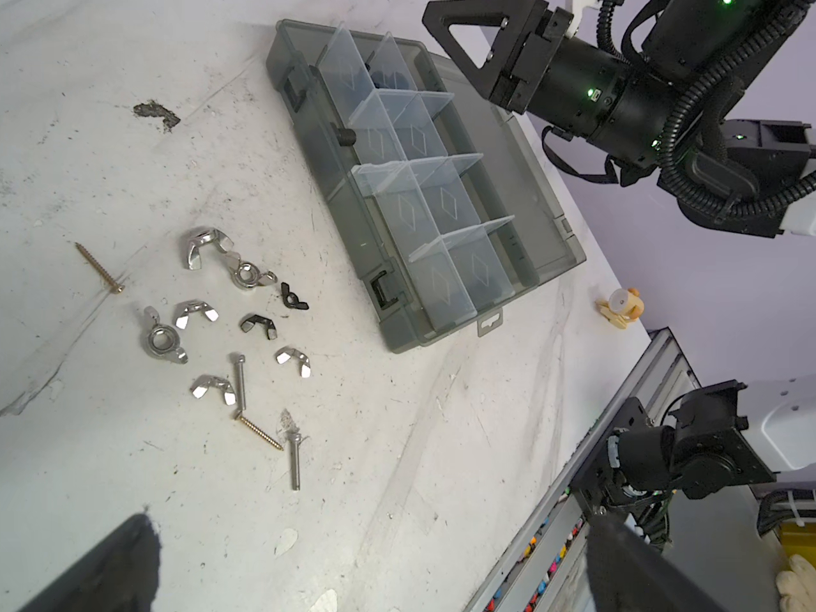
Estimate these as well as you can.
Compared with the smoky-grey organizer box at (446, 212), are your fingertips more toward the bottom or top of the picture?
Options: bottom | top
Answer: bottom
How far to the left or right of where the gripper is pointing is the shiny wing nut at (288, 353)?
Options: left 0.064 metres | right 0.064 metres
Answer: left 0.064 metres
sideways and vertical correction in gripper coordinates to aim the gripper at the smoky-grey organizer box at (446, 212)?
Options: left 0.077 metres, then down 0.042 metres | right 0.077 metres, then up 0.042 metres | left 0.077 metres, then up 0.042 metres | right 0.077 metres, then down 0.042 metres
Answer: right 0.077 metres, then down 0.042 metres
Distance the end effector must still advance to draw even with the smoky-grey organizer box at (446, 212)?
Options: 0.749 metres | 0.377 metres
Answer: 0.377 metres
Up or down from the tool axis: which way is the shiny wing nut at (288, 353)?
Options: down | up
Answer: down
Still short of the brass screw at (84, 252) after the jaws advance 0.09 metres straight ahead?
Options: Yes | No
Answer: Yes
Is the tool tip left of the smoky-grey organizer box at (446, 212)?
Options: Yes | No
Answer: Yes
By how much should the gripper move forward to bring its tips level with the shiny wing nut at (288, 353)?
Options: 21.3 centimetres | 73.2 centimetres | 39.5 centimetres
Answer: 21.3 centimetres
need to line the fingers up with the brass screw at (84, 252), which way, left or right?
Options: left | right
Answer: left
